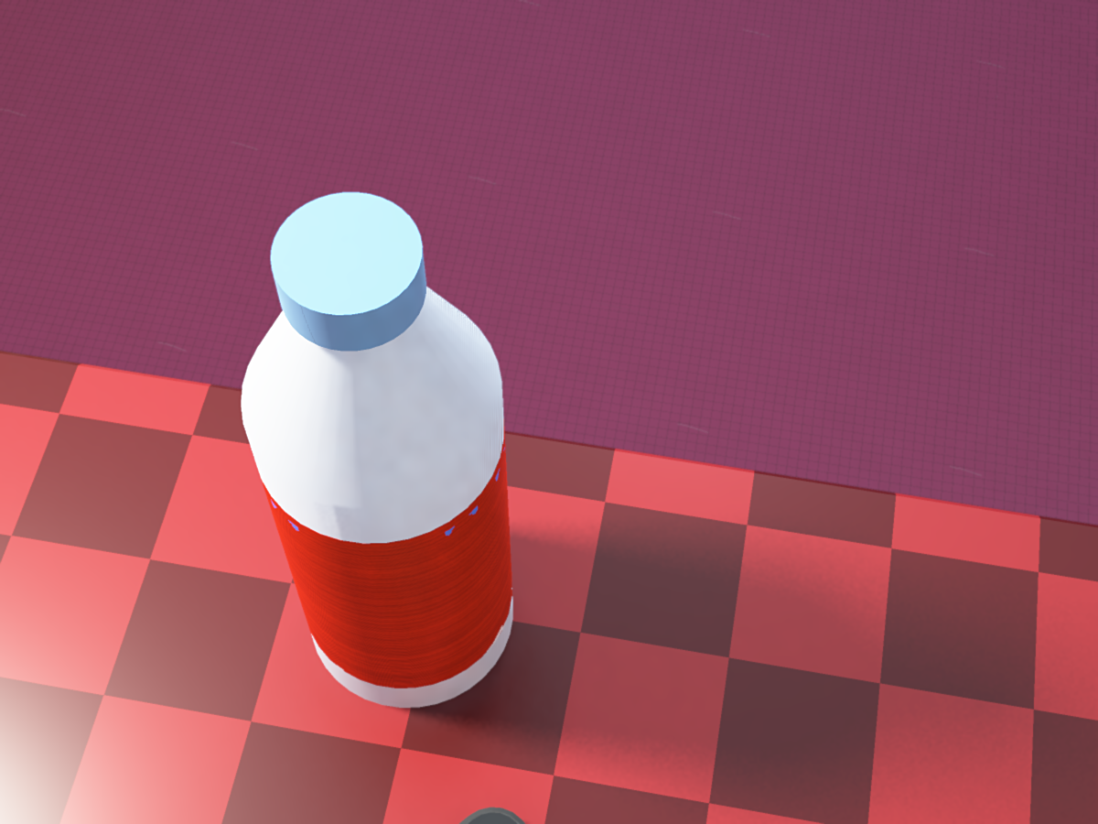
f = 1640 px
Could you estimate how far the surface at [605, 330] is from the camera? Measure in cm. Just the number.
159.8
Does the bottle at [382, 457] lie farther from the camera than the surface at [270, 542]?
nope
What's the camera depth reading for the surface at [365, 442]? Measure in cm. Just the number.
34.6
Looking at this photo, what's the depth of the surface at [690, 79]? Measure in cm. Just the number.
176.4
